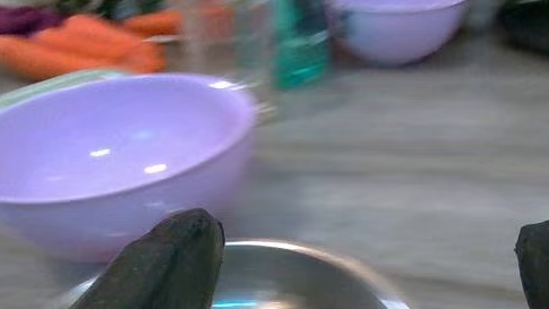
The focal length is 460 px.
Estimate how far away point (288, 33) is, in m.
0.38
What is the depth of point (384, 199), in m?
0.25
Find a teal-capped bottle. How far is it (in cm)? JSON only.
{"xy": [302, 32], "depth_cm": 39.6}
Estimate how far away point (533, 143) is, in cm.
29.1
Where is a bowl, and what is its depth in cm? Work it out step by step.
Location: (370, 25)
Edges: (329, 23), (461, 23)
Size in the image = 461 - 329 = 132 px
Real size ~ 12.7 cm
Depth = focal length * real size / size in the image = 460 * 12.7 / 132 = 44.3 cm
